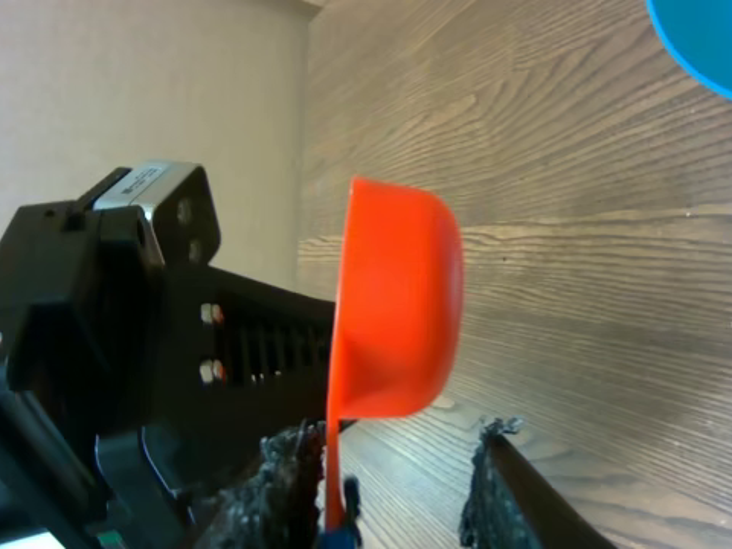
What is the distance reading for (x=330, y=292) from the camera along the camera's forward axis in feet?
2.358

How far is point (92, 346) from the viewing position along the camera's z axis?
0.111 meters

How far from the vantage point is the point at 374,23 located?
62.2 centimetres

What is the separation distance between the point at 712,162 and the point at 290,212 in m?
0.672

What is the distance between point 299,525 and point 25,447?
59 millimetres

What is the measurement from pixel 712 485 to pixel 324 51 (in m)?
0.737

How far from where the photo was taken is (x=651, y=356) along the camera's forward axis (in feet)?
0.931

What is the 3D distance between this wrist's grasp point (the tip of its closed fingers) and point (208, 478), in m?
0.050

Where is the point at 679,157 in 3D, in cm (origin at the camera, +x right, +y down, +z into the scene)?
(18.1, -6.8, 27.2)

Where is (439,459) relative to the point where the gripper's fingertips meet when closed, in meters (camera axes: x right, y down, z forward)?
(0.065, 0.143, 0.376)

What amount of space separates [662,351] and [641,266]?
5.2 cm

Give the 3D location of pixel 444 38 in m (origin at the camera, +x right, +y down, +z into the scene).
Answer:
(0.078, -0.234, 0.484)

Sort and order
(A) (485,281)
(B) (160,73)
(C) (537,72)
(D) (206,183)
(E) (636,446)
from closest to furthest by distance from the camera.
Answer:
(D) (206,183) < (E) (636,446) < (C) (537,72) < (A) (485,281) < (B) (160,73)

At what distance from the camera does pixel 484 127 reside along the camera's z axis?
0.427m

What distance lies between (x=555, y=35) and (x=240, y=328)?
13.25 inches

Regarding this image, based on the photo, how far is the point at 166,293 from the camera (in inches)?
5.33

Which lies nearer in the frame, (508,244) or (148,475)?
(148,475)

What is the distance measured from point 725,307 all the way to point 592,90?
0.548ft

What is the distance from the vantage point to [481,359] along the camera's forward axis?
0.422m

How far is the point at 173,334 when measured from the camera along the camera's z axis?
0.414ft

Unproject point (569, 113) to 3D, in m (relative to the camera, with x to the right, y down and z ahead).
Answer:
(0.146, -0.115, 0.343)

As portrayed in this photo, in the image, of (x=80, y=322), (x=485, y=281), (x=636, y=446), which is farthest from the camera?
(x=485, y=281)

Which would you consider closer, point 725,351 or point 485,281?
point 725,351

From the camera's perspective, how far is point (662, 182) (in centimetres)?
28.0

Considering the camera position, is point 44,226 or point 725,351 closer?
point 44,226

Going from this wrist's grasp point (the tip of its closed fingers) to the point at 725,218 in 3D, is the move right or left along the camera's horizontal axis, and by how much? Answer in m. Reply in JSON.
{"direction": "right", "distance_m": 0.184}

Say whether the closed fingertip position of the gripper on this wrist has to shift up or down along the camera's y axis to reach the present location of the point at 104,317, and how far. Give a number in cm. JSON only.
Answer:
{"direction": "up", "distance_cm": 2.4}
